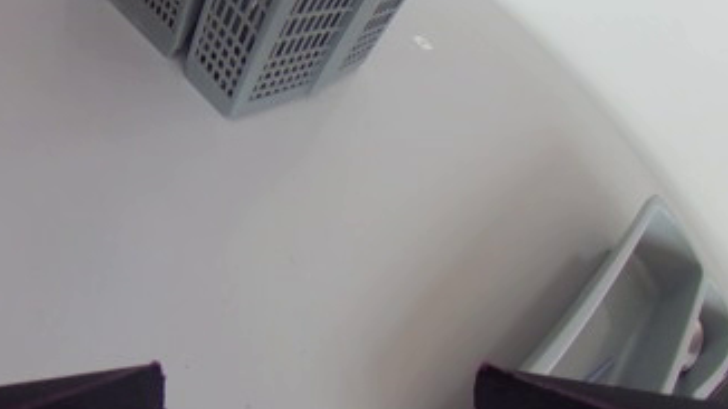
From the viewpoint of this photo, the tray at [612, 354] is 13.4 inches away.
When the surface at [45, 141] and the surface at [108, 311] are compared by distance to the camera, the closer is the surface at [108, 311].
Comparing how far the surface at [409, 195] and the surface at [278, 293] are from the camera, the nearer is the surface at [278, 293].
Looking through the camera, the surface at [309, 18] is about 10.7 inches away.
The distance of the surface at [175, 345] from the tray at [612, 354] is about 12.1 inches.
